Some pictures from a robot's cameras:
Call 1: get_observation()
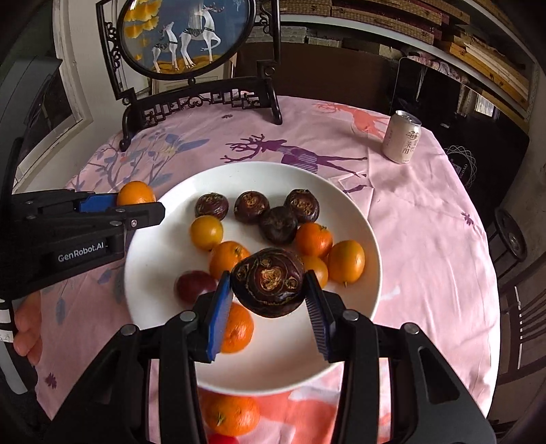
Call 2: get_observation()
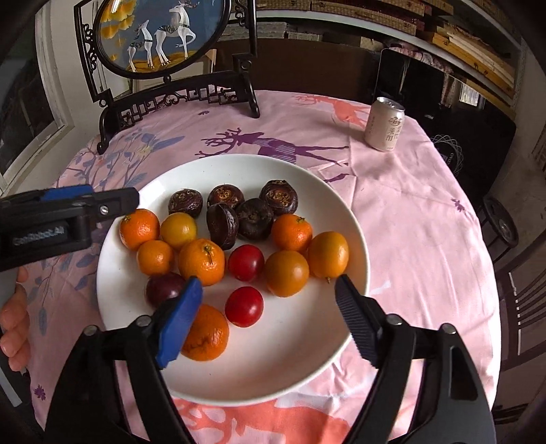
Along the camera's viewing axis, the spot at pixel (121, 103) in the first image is 95.8 centimetres out.
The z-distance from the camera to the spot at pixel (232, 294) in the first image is 11.6 centimetres.
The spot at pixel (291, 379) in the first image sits 12.2 centimetres from the camera.
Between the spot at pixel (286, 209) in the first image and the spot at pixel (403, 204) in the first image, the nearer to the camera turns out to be the spot at pixel (286, 209) in the first image.
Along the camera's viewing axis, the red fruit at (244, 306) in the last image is 14.1 centimetres out.
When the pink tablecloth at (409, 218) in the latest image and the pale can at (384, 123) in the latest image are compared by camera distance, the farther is the pale can.
